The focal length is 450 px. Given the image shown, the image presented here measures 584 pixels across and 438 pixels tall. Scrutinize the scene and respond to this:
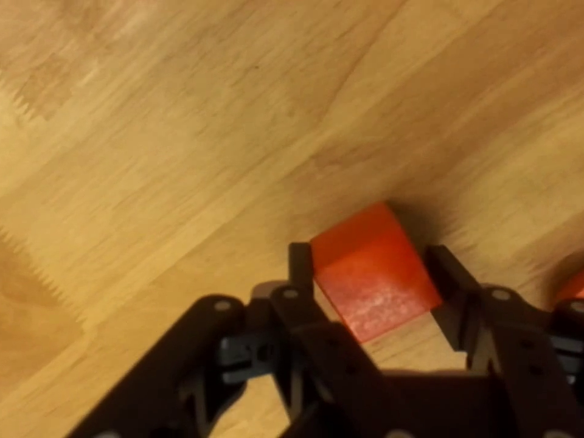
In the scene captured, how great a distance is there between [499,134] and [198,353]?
0.415ft

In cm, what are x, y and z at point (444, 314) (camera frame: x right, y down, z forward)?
(5.0, 3.1, 14.8)

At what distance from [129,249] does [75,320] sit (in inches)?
1.90

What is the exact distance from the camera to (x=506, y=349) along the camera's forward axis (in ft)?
0.312

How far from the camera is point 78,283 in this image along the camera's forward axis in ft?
0.660

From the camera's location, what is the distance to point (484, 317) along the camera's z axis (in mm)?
115

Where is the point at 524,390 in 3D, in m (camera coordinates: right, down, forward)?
(0.042, 0.031, 0.081)

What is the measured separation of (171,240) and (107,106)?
6.0cm

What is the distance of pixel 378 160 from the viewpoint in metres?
0.167

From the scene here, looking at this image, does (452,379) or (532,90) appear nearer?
(452,379)

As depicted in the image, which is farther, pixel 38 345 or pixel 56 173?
pixel 38 345

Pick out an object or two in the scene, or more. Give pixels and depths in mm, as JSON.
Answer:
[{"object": "red block", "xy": [373, 277], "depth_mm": 148}]

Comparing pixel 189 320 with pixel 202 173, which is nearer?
pixel 189 320

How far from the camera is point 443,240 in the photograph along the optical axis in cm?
17.1

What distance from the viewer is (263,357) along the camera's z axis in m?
0.118

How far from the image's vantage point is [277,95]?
0.166 m

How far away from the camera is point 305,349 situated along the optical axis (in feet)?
0.309

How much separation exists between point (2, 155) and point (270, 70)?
0.122 meters
